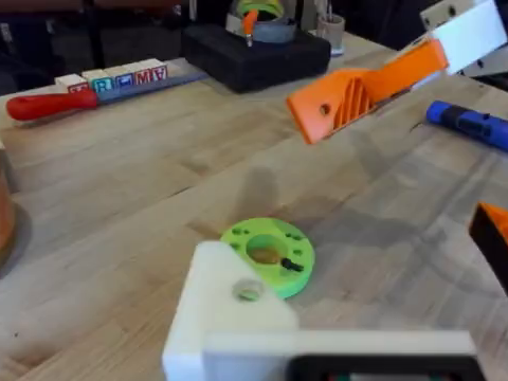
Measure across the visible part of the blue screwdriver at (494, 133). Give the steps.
True size: about 4.4 cm
Endpoints: (491, 145), (499, 117)
Size in pixels = sqrt((499 - 491)^2 + (145 - 117)^2) = 29 px
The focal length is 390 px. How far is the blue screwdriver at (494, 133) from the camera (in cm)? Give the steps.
Depth = focal length * true size / size in pixels = 390 * 4.4 / 29 = 59.2 cm
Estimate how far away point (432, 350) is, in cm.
9.0
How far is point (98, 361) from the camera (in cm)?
27.1
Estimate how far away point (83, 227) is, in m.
0.367
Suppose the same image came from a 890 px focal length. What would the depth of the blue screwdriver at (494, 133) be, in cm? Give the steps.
Depth = focal length * true size / size in pixels = 890 * 4.4 / 29 = 135.0 cm
